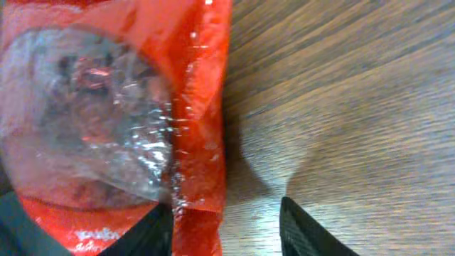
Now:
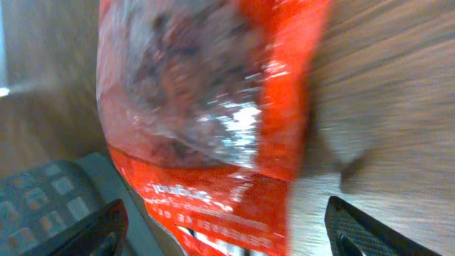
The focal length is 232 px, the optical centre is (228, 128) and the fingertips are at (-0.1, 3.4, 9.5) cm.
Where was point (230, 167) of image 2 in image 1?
[157, 203]
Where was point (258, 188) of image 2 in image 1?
[185, 223]
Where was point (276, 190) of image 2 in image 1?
[203, 222]
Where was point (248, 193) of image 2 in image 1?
[178, 227]
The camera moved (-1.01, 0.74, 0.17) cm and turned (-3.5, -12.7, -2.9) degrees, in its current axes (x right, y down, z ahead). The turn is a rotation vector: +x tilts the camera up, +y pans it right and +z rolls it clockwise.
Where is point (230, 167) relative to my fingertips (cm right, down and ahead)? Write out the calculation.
Same point in image 1: (157, 203)
Lens distortion: small
With the camera's turn undone = (157, 203) rotated by (3.5, 12.7, 2.9) degrees = (208, 183)
Disparity in x = 208 - 230 = -22 px
Pixels from centre = 208 - 228 = -20 px
Depth = (focal length * move right - pixels from centre * move ahead) / disparity = (232 * (-1.01) - (-20) * 0.17) / (-22) = (-234.32 - (-3.4)) / (-22) = -230.92 / (-22) = 10.5 cm
Right of the camera = (x - centre x) * depth / focal length = (230 - 228) * 10.5 / 232 = 0.1 cm
Down from the camera = (y - centre y) * depth / focal length = (167 - 128) * 10.5 / 232 = 1.8 cm
From the fingertips = (right, down, depth) - fingertips = (0.1, 1.8, 10.5) - (-0.1, 3.4, 9.5) = (0.2, -1.6, 1.0) cm
Is that point where the fingertips would close? no
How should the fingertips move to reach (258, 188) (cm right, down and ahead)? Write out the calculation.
Same point in image 1: (185, 223)
Lens distortion: small
With the camera's turn undone = (185, 223) rotated by (3.5, 12.7, 2.9) degrees = (233, 204)
Disparity in x = 233 - 258 = -25 px
Pixels from centre = 233 - 228 = 5 px
Depth = (focal length * move right - pixels from centre * move ahead) / disparity = (232 * (-1.01) - 5 * 0.17) / (-25) = (-234.32 - 0.85) / (-25) = -235.17 / (-25) = 9.4 cm
Right of the camera = (x - centre x) * depth / focal length = (258 - 228) * 9.4 / 232 = 1.2 cm
Down from the camera = (y - centre y) * depth / focal length = (188 - 128) * 9.4 / 232 = 2.4 cm
From the fingertips = (right, down, depth) - fingertips = (1.2, 2.4, 9.4) - (-0.1, 3.4, 9.5) = (1.3, -1.0, -0.1) cm
Is that point where the fingertips would close? yes
